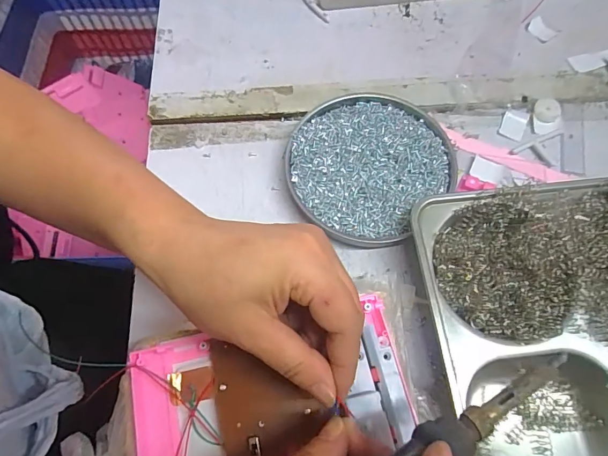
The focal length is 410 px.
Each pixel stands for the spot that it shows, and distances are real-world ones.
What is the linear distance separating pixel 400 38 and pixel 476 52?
75mm

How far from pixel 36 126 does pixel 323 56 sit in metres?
0.251

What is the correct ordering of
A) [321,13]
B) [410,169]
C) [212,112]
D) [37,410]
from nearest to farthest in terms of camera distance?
[37,410] → [410,169] → [212,112] → [321,13]

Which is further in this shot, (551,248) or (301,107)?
(301,107)

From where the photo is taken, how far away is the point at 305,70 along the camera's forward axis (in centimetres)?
38.6

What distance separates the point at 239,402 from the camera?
0.247 m

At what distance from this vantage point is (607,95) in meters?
0.378

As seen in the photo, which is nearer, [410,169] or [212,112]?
[410,169]

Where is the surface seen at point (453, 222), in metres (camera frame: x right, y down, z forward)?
(0.109, -0.004, 0.294)

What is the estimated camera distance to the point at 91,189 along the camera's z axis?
233mm

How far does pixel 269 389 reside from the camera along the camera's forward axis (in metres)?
0.252

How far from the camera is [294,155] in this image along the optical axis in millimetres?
335

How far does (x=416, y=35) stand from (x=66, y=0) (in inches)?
42.10

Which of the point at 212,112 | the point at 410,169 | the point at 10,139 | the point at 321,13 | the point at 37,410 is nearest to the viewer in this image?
the point at 37,410

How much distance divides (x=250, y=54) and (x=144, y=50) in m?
0.980

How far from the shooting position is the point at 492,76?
0.385 meters

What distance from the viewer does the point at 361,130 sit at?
346 mm

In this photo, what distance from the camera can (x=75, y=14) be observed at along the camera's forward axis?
3.634ft

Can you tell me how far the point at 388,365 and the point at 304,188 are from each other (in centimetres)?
15.0

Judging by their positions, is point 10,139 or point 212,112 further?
point 212,112

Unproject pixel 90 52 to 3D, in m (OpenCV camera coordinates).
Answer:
(-0.642, -0.527, 1.222)

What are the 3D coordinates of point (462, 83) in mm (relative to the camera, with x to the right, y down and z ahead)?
(150, -136, 383)

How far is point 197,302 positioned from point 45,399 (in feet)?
0.447
